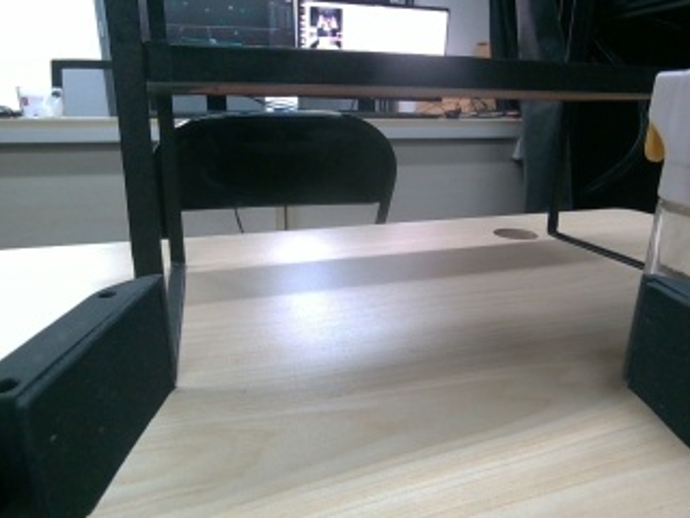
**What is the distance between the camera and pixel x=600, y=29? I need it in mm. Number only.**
1393

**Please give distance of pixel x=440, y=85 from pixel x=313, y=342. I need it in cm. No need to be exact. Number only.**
19

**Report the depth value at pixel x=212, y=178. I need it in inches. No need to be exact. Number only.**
30

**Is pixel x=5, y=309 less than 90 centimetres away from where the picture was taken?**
Yes

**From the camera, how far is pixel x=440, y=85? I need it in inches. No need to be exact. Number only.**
11

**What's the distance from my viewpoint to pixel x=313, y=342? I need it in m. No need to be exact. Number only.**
0.34

